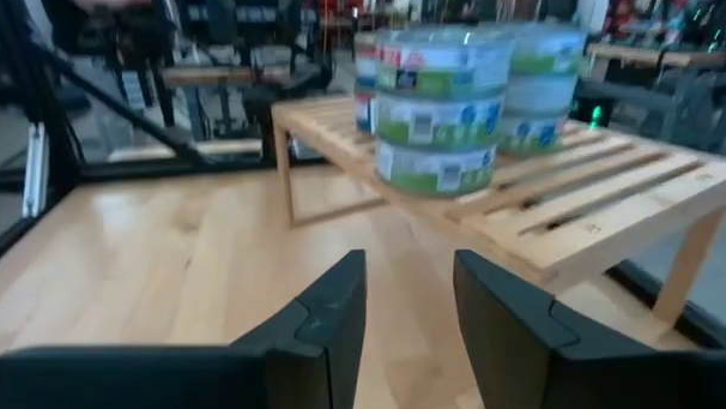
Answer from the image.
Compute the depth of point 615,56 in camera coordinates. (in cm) ~363.8 centimetres
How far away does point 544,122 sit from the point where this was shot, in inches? ~13.3 inches
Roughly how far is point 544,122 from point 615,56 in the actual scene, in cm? ~420.7 centimetres
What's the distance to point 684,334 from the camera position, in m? ~0.381 metres
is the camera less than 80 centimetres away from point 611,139 yes
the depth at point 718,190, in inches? ~11.8 inches
